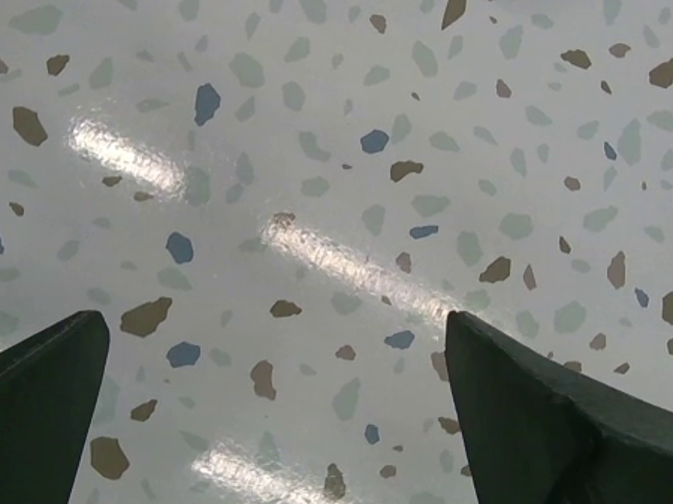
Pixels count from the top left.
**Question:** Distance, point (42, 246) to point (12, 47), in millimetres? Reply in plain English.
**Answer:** The actual distance between point (42, 246) and point (12, 47) is close to 97 millimetres.

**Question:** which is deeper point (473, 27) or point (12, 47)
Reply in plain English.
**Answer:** Given point (473, 27) and point (12, 47), the farther one from the lens is point (473, 27).

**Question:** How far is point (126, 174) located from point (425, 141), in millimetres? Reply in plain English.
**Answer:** The segment joining point (126, 174) and point (425, 141) has a length of 155 millimetres.

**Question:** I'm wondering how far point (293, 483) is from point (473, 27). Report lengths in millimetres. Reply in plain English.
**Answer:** A string stretched from point (473, 27) to point (293, 483) would measure 260 millimetres.

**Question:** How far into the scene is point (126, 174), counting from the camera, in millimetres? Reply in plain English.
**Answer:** The distance between the lens and point (126, 174) is 276 millimetres.

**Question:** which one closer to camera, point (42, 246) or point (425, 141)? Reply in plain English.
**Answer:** Point (42, 246) and point (425, 141) differ in depth, and the closer of them is point (42, 246).

